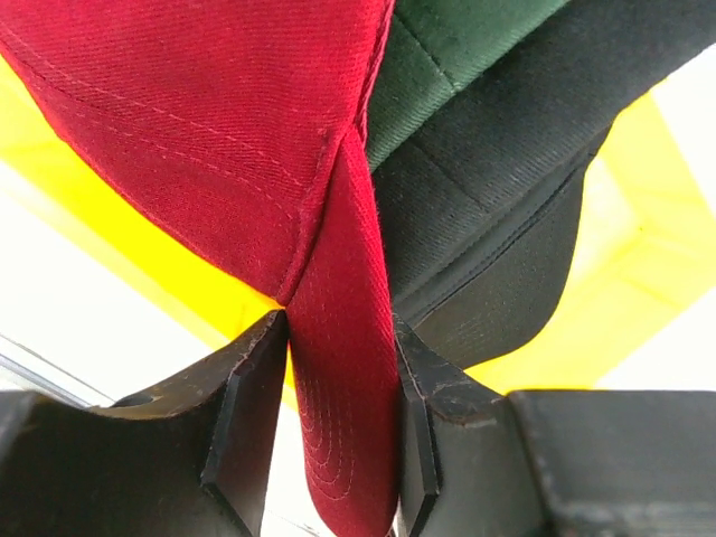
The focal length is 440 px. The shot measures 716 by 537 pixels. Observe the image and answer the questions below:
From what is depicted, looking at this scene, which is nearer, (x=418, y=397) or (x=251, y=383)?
(x=418, y=397)

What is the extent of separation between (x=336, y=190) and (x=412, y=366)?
4.3 centimetres

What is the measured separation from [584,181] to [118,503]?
0.30 meters

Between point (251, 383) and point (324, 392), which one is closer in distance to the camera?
point (251, 383)

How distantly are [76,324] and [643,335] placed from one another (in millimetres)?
343

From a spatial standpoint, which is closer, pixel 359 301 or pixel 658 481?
pixel 658 481

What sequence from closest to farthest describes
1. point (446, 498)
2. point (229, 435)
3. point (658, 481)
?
point (658, 481) → point (446, 498) → point (229, 435)

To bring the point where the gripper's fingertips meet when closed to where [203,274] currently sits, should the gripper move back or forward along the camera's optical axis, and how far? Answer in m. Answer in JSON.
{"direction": "forward", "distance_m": 0.076}

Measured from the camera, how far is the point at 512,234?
25.2cm

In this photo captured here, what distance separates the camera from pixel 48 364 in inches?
10.70

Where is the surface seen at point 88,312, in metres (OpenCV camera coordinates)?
(-0.156, 0.024, 0.261)

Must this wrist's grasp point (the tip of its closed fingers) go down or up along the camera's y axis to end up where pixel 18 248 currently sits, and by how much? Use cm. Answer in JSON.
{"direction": "up", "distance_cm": 3.0}

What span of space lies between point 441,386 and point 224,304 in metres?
0.16

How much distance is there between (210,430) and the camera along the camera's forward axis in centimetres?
7.3

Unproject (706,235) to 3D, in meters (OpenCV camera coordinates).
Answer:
(0.207, -0.022, 0.252)

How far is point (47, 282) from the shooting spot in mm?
251

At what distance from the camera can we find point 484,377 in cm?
31.4

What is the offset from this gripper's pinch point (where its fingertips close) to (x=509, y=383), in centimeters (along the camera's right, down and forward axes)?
(11.5, 5.9, 15.1)

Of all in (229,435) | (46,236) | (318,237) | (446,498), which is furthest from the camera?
(46,236)

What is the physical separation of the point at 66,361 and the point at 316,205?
0.24m

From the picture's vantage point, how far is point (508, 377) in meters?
0.30

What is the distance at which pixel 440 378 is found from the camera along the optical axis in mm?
87

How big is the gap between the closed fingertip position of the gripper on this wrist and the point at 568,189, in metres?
0.18

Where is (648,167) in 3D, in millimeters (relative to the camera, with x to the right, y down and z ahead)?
(171, -60, 248)

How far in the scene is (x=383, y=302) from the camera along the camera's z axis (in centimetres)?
9.6

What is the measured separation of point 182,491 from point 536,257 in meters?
0.25

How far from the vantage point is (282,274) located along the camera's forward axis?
0.14 meters
